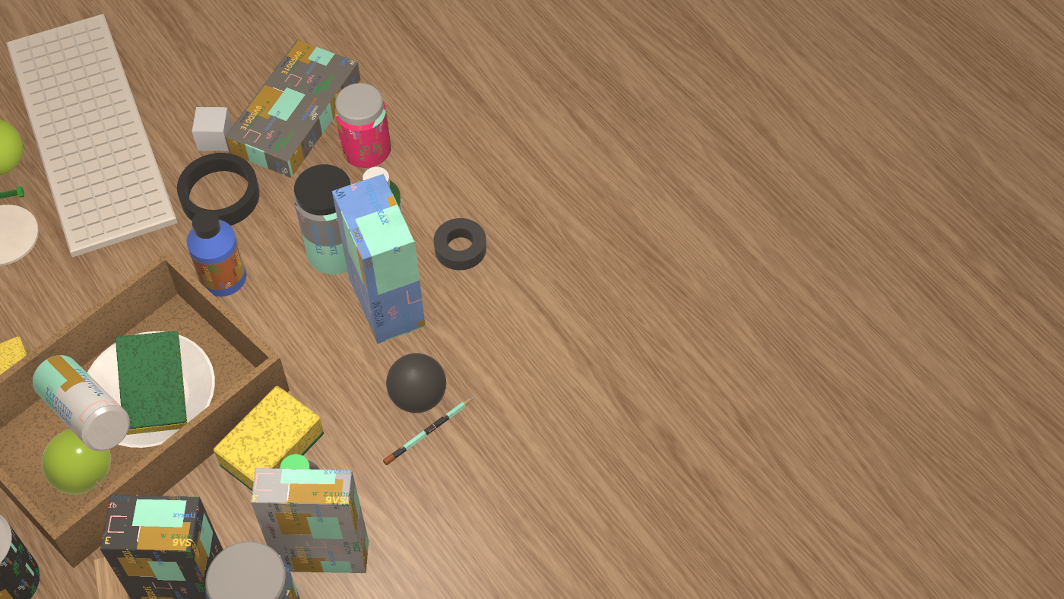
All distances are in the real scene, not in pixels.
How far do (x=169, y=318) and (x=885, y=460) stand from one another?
2.721 feet

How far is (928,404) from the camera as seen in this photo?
1717 millimetres

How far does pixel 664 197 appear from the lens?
1.872 meters

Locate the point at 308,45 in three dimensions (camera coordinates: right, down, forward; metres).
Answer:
(-0.286, -0.324, 1.960)

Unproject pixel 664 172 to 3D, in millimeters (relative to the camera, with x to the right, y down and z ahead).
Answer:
(164, -156, 1892)

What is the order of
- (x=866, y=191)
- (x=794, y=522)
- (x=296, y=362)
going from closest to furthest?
(x=794, y=522)
(x=296, y=362)
(x=866, y=191)

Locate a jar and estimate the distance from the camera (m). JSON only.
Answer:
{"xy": [321, 217], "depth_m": 1.715}

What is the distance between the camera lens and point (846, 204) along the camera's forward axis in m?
1.865

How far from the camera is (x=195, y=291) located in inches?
67.90

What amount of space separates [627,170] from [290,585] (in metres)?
0.691

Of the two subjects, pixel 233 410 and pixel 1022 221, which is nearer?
pixel 233 410

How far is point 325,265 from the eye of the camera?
5.883 ft

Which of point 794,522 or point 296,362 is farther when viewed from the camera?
point 296,362

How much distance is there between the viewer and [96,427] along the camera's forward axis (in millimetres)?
1580

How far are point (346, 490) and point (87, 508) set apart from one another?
0.297 metres

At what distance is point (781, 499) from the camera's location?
165.7cm

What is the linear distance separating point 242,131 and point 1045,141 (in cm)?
99.9

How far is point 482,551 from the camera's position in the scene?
64.04 inches
